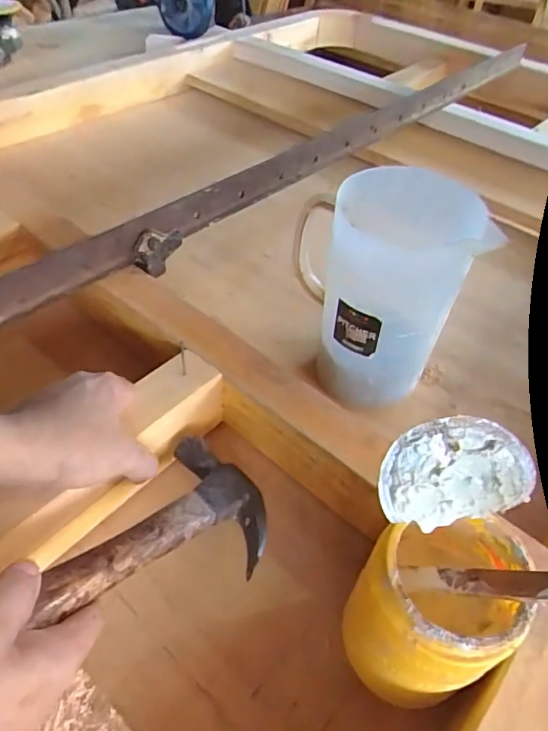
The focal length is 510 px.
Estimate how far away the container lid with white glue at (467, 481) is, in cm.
29.7
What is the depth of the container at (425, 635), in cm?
34.7
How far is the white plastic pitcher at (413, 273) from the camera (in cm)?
50.6
